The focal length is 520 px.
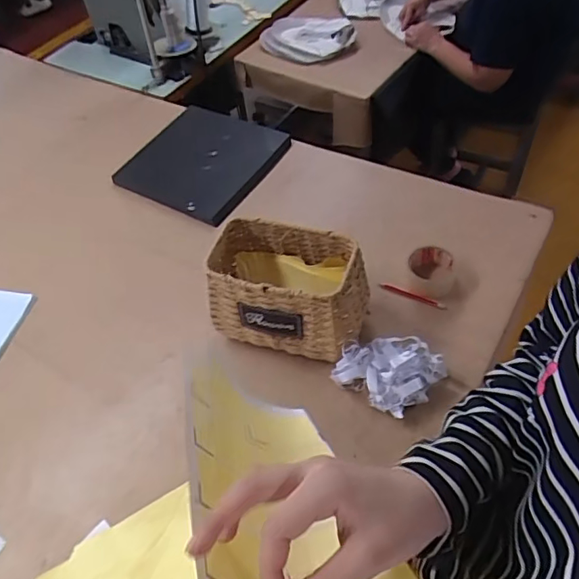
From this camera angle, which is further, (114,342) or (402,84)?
(402,84)

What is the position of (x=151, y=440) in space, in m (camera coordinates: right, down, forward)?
(-0.208, 0.227, 0.776)

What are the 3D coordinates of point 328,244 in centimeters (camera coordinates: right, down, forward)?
(6.1, -7.1, 81.2)

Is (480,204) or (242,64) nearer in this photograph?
(480,204)

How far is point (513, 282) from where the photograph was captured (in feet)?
2.911

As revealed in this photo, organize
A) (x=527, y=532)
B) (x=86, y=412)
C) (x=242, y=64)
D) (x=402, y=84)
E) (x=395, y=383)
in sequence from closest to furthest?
1. (x=527, y=532)
2. (x=395, y=383)
3. (x=86, y=412)
4. (x=402, y=84)
5. (x=242, y=64)

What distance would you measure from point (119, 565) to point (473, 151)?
1.730 metres

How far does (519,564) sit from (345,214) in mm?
775

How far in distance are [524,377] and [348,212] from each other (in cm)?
65.9

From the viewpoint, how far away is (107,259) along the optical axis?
1.029 metres

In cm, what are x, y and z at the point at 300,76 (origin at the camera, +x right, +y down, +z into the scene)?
(3.1, -59.3, 143.3)

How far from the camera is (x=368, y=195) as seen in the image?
1035 mm

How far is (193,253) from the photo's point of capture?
3.385 feet

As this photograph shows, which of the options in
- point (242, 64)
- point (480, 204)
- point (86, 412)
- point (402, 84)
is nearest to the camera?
point (86, 412)

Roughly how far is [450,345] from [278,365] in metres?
0.283

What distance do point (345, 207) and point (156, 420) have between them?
21.18 inches

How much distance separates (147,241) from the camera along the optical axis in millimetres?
1051

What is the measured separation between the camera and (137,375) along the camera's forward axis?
2.840 ft

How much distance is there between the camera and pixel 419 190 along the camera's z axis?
3.357 feet

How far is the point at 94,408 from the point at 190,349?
0.180 meters

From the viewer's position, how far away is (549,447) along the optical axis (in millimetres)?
295

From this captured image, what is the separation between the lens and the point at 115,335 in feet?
2.948

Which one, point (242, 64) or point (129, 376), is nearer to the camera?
point (129, 376)
